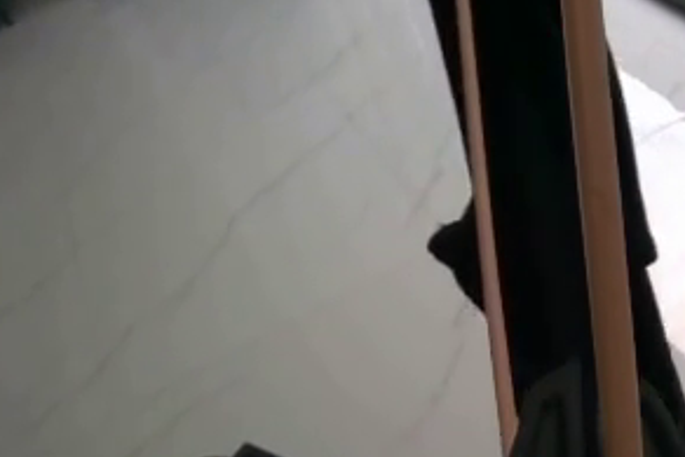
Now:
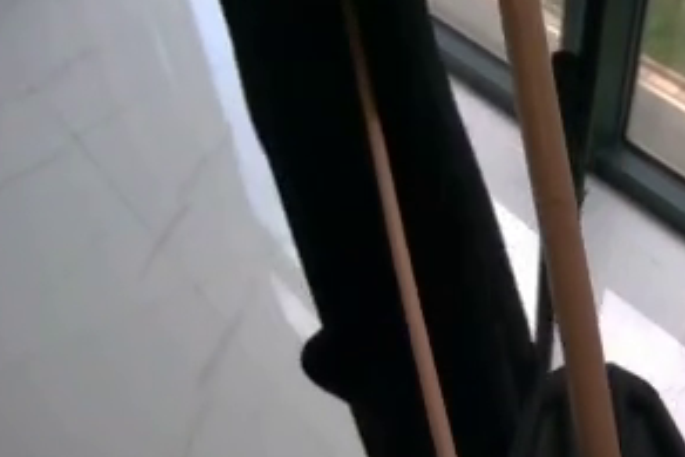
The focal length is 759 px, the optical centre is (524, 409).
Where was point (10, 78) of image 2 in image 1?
[298, 69]
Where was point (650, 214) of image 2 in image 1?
out of view
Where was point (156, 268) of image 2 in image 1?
[416, 227]
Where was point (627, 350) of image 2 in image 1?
out of view
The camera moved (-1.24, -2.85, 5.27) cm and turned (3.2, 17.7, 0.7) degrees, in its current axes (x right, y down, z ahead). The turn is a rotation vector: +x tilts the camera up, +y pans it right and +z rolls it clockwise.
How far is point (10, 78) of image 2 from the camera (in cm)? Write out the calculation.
Match in image 1: (298, 69)
Lens distortion: too large to triangulate
Estimated depth ~ 176.3 cm
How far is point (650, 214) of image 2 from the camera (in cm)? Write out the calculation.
Match in image 1: out of view, so can't triangulate
Estimated depth ~ 161.7 cm
